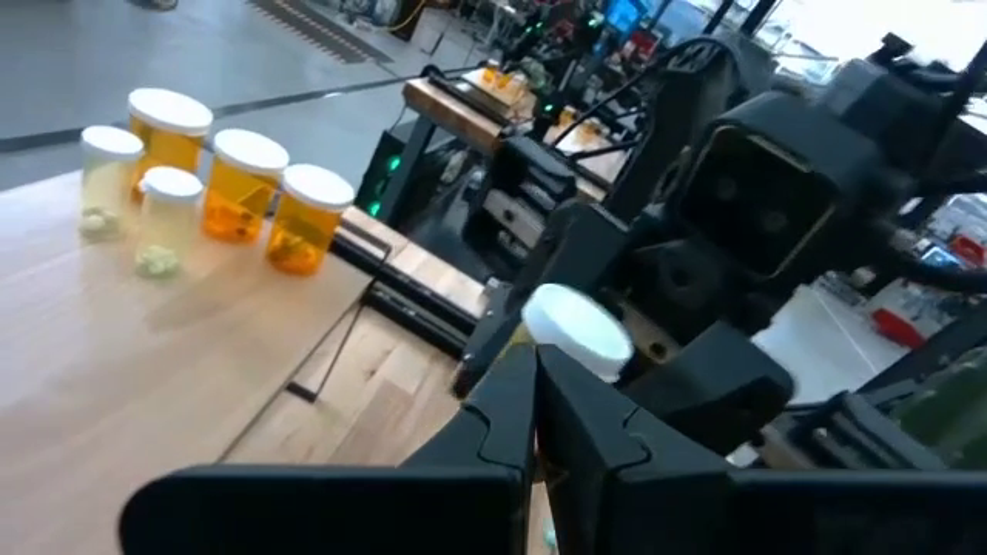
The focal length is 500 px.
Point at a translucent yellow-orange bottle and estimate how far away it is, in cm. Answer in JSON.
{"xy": [316, 198], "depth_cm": 31.4}
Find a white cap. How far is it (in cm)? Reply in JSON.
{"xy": [165, 108], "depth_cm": 30.4}
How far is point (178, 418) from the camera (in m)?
0.229
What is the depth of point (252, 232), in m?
0.337
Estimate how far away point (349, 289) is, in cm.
36.0
